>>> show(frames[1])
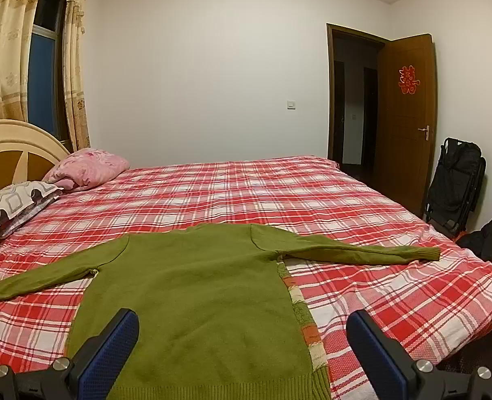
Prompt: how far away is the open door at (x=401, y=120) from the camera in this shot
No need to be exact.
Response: 230 cm

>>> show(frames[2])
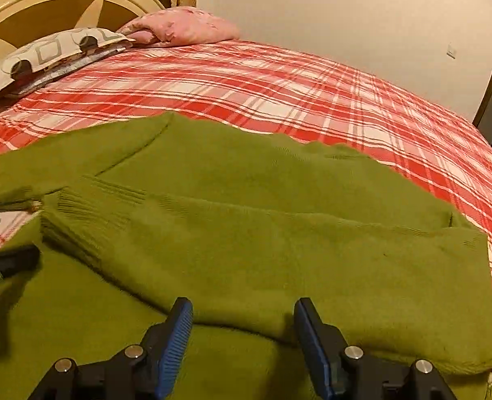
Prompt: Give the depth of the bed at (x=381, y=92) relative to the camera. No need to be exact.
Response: 66 cm

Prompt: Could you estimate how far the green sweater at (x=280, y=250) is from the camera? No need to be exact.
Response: 15 cm

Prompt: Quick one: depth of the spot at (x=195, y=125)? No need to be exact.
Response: 27 cm

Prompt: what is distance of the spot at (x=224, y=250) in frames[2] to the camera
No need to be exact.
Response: 15 cm

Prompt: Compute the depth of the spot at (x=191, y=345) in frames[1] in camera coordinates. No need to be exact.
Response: 30 cm

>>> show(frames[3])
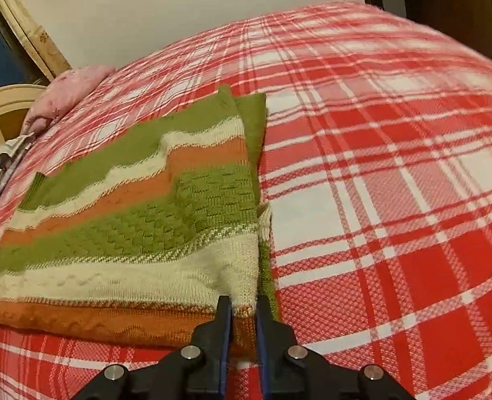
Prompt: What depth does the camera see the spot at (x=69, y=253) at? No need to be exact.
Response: 18 cm

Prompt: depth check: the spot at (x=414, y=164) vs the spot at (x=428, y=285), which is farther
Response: the spot at (x=414, y=164)

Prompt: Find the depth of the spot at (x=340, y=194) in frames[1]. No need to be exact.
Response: 96 cm

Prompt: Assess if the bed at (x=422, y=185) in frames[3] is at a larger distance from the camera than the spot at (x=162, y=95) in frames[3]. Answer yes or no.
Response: no

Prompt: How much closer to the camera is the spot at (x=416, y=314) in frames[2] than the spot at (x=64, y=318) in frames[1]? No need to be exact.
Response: 22 cm

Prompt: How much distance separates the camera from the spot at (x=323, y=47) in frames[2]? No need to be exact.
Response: 158 cm

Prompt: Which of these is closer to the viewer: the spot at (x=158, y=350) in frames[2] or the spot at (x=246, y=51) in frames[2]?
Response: the spot at (x=158, y=350) in frames[2]

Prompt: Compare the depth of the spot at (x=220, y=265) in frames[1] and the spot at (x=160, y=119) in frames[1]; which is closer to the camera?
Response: the spot at (x=220, y=265) in frames[1]

